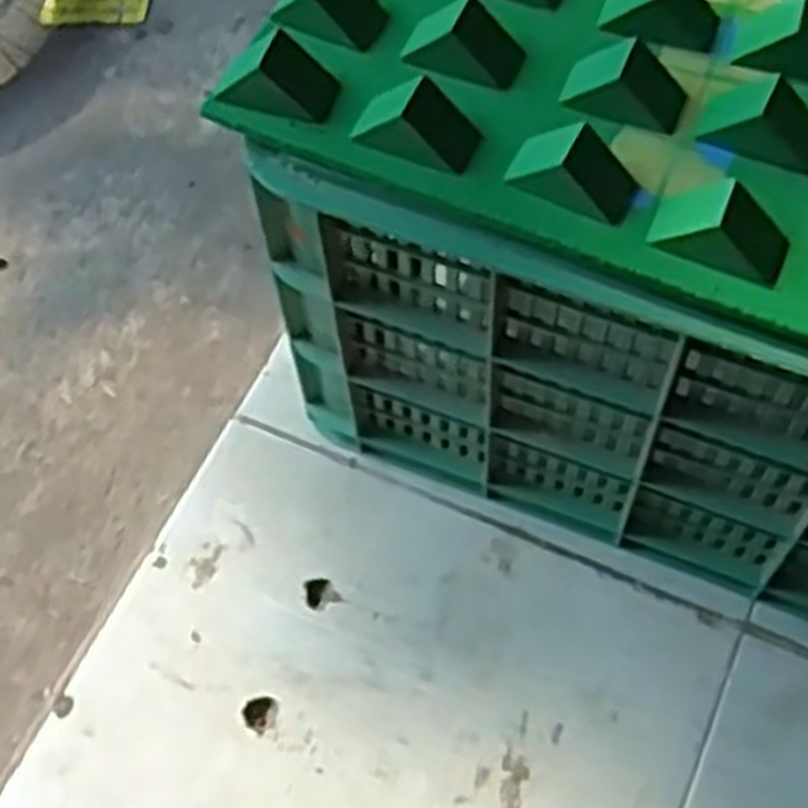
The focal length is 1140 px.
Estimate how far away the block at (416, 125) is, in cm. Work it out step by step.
Endpoints: (369, 102), (481, 140)
Physical size ≈ 5.7 cm
Apparent size = sqrt((481 - 369)^2 + (140 - 102)^2) = 118 px
Depth = focal length * physical size / apparent size = 1140 * 5.7 / 118 = 55.1 cm
